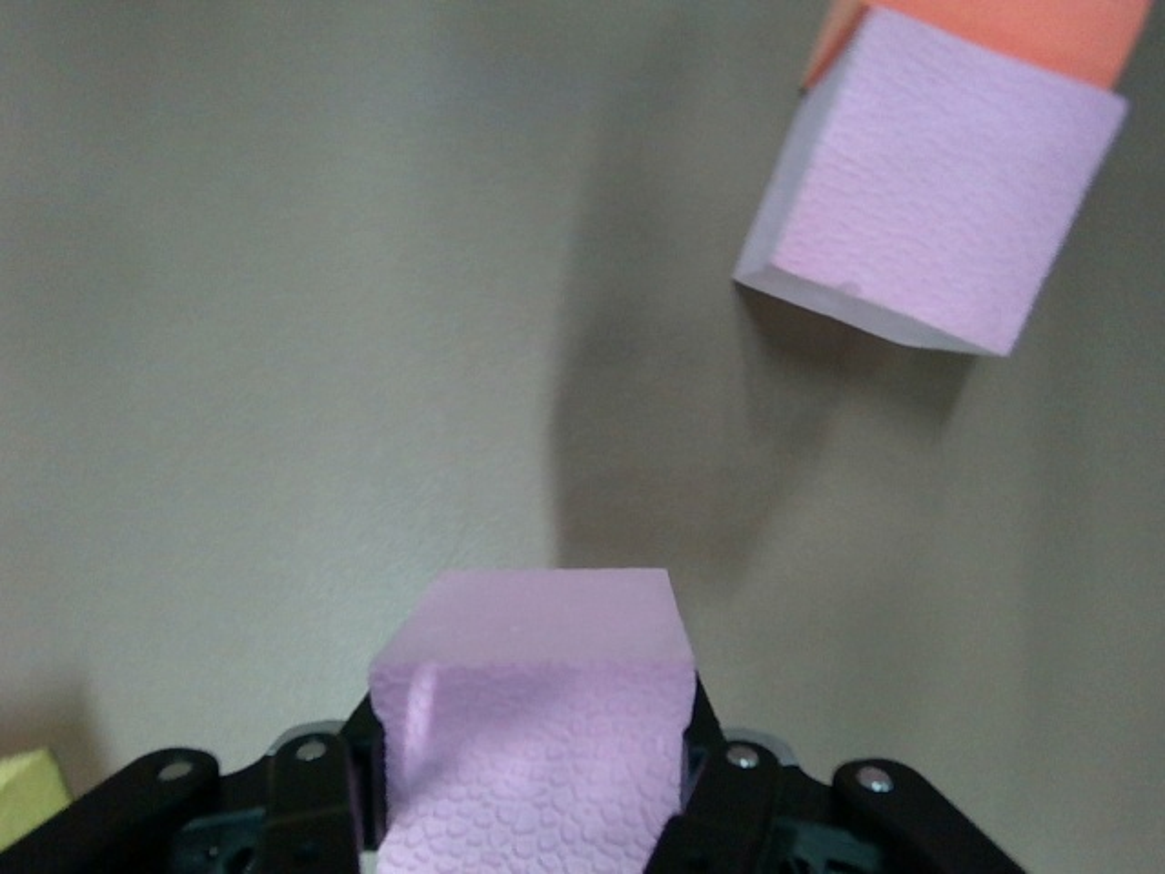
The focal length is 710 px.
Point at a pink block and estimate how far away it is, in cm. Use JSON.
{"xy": [532, 691], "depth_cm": 11.9}
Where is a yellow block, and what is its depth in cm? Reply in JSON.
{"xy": [33, 792], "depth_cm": 25.9}
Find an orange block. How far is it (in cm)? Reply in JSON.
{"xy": [1082, 40], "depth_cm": 15.2}
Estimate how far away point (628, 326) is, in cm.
22.6
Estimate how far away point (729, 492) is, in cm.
23.2
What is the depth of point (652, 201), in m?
0.219
